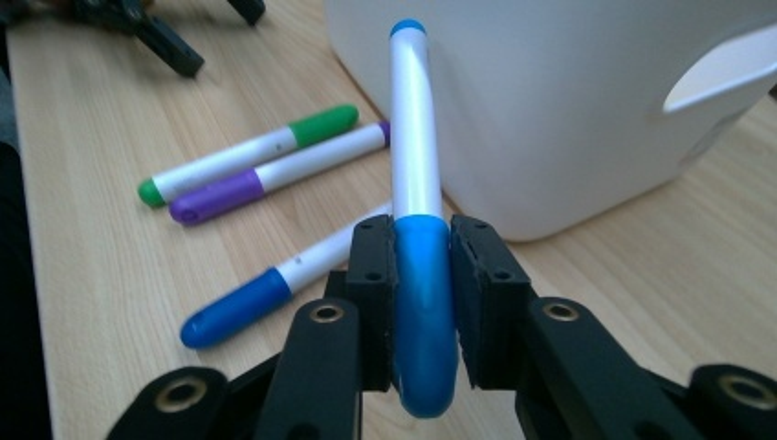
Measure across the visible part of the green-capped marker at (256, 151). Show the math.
Physical span: about 13.3 cm
Opposite edges: (140, 197), (356, 112)
Apparent span = sqrt((356 - 140)^2 + (197 - 112)^2) = 232 px
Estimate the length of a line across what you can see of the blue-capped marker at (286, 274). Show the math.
Physical span: about 1.4 cm
Opposite edges: (281, 265), (296, 290)
Apparent span = sqrt((296 - 281)^2 + (290 - 265)^2) = 29 px
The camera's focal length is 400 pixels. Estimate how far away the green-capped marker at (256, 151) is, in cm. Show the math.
Depth = focal length * physical span / apparent span = 400 * 13.3 / 232 = 22.9 cm
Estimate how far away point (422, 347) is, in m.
0.086
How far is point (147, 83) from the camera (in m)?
0.287
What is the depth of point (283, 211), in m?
0.221
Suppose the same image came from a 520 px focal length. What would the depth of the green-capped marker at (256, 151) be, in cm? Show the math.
Depth = focal length * physical span / apparent span = 520 * 13.3 / 232 = 29.8 cm
